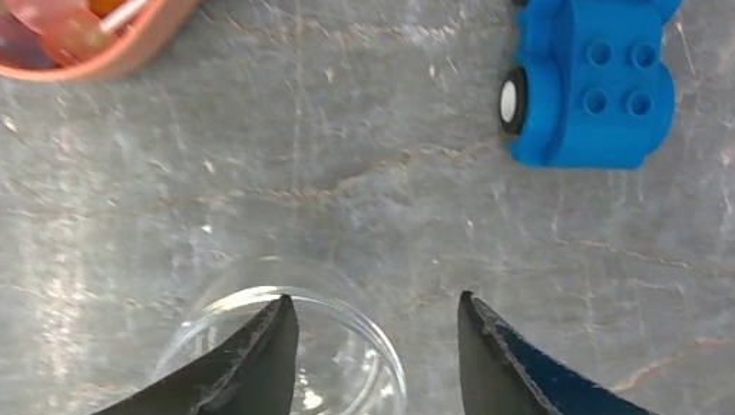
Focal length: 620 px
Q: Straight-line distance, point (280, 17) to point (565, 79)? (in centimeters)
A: 10.6
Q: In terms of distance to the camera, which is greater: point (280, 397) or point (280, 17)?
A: point (280, 17)
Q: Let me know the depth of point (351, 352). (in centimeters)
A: 25.6
